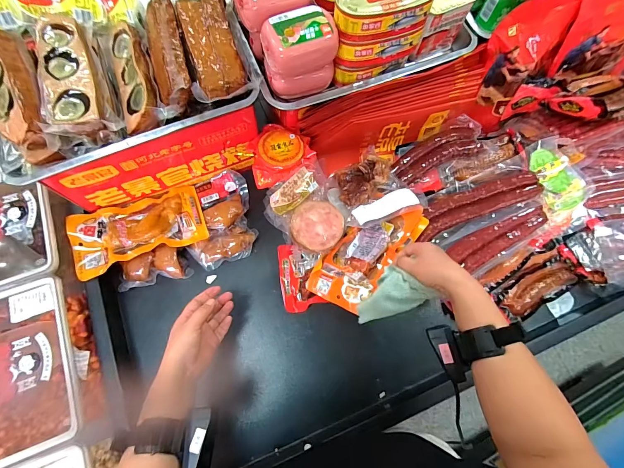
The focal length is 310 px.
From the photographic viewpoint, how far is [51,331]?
46.9cm

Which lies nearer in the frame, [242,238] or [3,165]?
[3,165]

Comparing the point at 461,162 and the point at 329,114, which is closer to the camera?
the point at 329,114

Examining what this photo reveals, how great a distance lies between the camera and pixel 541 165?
0.550m

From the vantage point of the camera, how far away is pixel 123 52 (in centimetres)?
48.0

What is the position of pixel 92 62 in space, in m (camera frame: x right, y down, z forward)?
(-0.311, -0.243, 0.440)

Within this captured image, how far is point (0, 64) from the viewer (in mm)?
412

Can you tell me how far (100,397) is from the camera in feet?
1.700

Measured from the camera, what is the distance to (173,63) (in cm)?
43.3

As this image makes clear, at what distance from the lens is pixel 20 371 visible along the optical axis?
0.450m

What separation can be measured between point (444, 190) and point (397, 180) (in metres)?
0.087

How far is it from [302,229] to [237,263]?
157 mm

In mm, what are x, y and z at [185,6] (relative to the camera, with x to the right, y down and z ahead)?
(-184, -332, 454)

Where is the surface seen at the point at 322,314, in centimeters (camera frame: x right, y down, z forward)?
(2.0, 15.6, 60.1)

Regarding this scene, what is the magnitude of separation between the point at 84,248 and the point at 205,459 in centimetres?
41.6

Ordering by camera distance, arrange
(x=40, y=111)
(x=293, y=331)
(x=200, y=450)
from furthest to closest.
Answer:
(x=293, y=331)
(x=40, y=111)
(x=200, y=450)

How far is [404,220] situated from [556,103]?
1.129 ft

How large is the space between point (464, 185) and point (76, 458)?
0.751 meters

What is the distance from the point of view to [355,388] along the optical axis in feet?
1.895

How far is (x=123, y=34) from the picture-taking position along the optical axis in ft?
1.574

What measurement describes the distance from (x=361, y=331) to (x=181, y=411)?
34.3 cm

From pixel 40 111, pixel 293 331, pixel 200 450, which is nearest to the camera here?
pixel 200 450

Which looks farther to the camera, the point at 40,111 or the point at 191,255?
the point at 191,255
